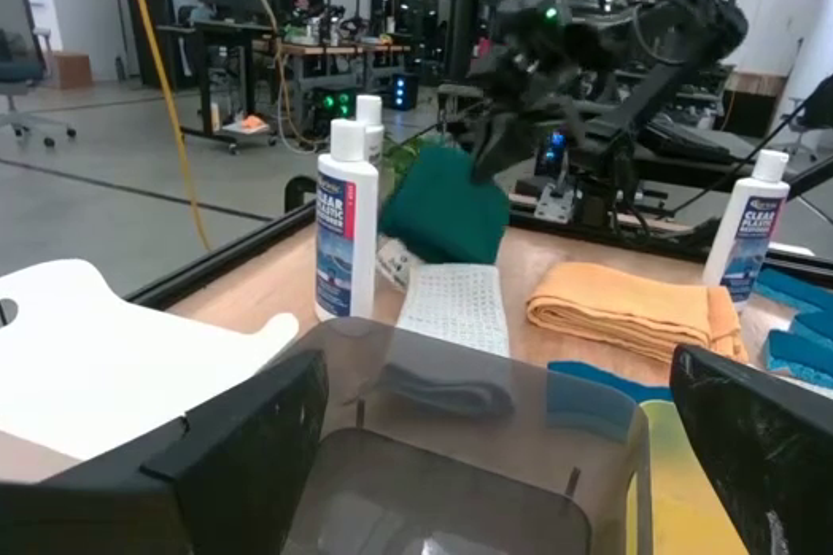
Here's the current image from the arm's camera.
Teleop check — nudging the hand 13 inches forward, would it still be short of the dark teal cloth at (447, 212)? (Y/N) Y.
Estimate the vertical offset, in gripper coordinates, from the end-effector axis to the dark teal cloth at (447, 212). You'd move 2.7 inches down.
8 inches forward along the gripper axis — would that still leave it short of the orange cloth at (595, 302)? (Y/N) Y.
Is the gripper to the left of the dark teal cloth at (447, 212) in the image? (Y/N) N.
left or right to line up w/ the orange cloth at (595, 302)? Right, no doubt.
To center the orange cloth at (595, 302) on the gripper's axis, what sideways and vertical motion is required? Go 5.1 inches right and 5.5 inches down.
